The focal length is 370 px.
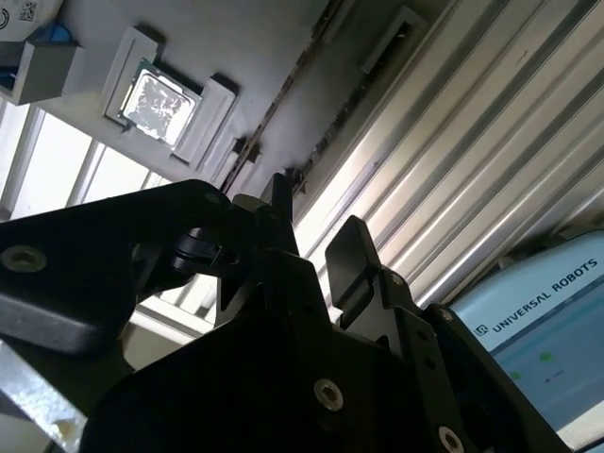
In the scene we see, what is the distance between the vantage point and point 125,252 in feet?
0.256

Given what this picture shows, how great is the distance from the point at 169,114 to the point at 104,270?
16.3cm

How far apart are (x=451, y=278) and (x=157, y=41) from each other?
10.05 inches

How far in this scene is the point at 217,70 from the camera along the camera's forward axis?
0.695ft

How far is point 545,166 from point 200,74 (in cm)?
22.8

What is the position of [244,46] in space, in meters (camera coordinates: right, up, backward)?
(-0.031, 0.100, -0.206)

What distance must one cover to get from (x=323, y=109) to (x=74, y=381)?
7.59 inches

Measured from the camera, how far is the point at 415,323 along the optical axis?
0.094 meters

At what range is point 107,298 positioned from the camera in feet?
0.221

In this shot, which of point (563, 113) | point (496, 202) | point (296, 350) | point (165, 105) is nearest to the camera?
point (296, 350)

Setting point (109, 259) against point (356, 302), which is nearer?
point (109, 259)

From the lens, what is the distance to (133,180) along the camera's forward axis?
25.1 centimetres

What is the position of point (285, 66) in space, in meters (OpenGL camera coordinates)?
(-0.009, 0.090, -0.211)

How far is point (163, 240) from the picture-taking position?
0.087m

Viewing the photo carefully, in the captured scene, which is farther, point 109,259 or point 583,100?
point 583,100

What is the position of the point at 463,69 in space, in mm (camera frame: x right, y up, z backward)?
(96, 93, -219)

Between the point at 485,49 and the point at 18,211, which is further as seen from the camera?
the point at 18,211

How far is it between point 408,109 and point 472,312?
0.485 ft

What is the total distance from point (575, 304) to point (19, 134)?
1.290ft

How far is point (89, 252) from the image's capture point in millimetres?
74

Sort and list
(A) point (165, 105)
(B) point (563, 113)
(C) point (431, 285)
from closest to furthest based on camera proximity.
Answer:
(A) point (165, 105)
(B) point (563, 113)
(C) point (431, 285)

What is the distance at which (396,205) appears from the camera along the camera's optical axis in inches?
10.22

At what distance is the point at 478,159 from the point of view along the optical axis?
0.244 meters
